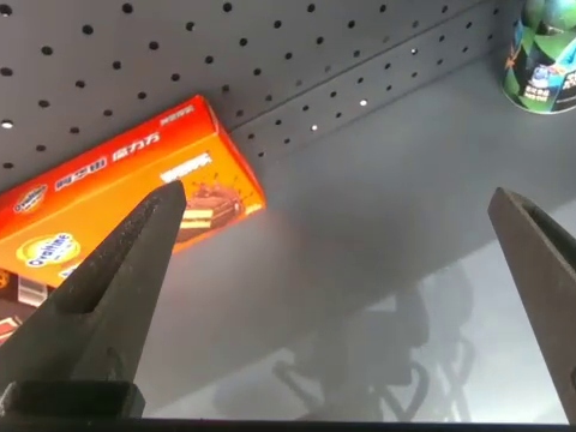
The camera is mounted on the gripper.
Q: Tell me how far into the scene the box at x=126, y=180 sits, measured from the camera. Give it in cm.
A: 24.9 centimetres.
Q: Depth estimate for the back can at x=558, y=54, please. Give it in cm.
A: 24.9 centimetres.
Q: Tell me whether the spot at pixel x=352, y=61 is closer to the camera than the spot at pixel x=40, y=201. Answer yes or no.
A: No.
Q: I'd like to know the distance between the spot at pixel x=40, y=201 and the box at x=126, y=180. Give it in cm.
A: 6.0 centimetres.
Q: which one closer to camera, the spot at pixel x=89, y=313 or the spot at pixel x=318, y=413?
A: The spot at pixel x=89, y=313.
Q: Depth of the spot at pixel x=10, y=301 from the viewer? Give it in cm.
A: 29.1 centimetres.
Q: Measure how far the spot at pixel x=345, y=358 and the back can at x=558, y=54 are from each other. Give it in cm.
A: 24.7 centimetres.
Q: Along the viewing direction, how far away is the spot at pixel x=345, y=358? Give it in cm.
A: 26.0 centimetres.
